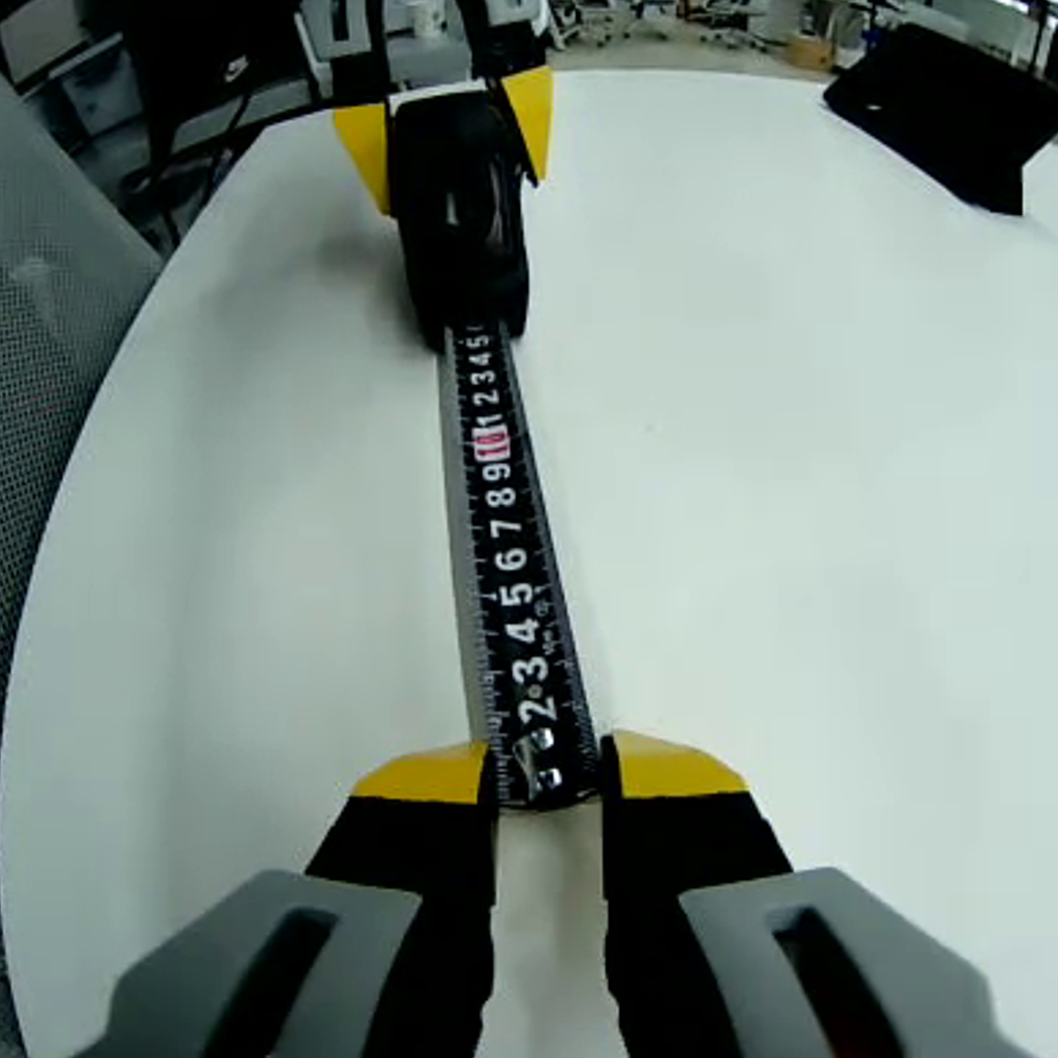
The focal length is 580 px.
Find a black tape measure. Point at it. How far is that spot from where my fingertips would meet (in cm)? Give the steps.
Where the fingertips would meet: pixel (549, 735), depth ≈ 12.5 cm
Black tape measure: pixel (519, 644), depth ≈ 13.4 cm
Forward = object depth − fingertip depth = 13.4 − 12.5 = 0.9 cm
Right of the fingertips ≈ -0.7 cm
Down from the fingertips ≈ -2.0 cm
Total distance = √(forward² + right² + down²) = √(0.9² + (-0.7)² + (-2.0)²) = 2.3 cm
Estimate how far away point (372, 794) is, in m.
0.078
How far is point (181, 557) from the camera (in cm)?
16.6
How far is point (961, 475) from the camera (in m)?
0.170
